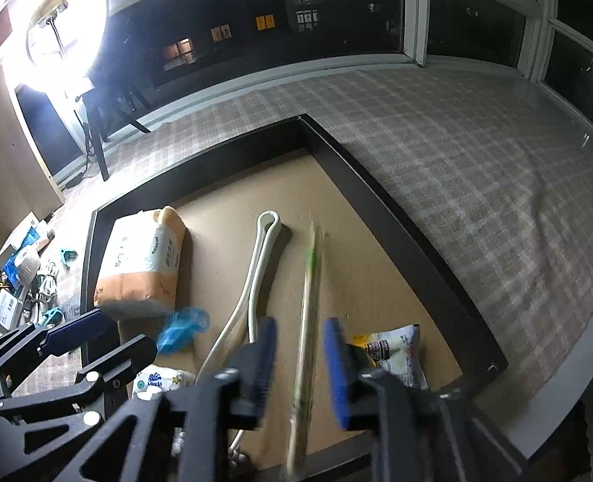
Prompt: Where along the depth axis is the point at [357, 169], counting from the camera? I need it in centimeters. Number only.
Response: 23.6

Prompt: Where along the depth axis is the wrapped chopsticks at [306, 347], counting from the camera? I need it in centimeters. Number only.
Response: 19.4

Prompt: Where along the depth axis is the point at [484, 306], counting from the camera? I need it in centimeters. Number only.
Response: 18.8

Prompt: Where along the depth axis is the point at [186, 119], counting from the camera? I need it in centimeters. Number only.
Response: 46.7

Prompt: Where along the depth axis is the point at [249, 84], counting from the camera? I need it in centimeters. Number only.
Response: 50.6

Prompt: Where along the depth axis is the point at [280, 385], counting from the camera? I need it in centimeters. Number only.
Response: 17.9

